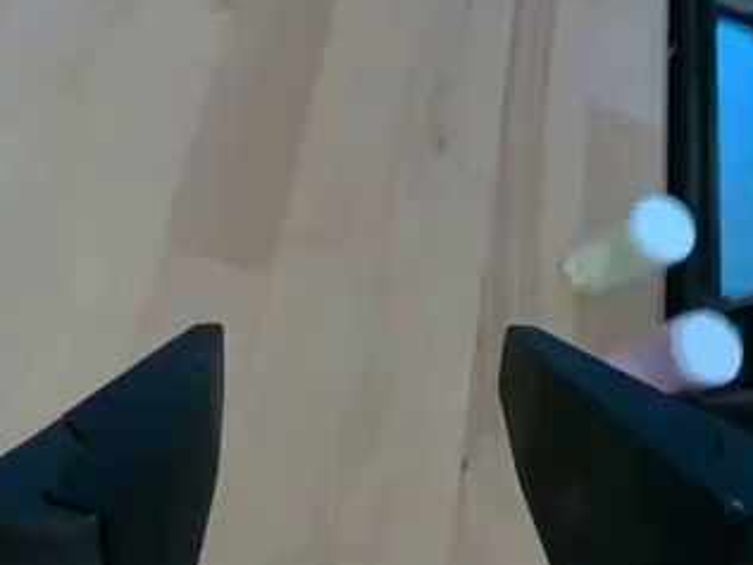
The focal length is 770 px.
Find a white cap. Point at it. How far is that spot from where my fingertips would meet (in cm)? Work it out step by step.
Where the fingertips would meet: at (364, 371), depth ≈ 11.0 cm
White cap: at (658, 227), depth ≈ 30.5 cm
Forward = object depth - fingertip depth = 30.5 - 11.0 = 19.5 cm
Right of the fingertips ≈ 13.5 cm
Down from the fingertips ≈ -2.2 cm
Total distance = sqrt(forward^2 + right^2 + down^2) = sqrt(19.5^2 + 13.5^2 + (-2.2)^2) = 23.8 cm
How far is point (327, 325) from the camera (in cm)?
32.3
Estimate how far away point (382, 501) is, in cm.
30.3
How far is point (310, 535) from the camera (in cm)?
29.2
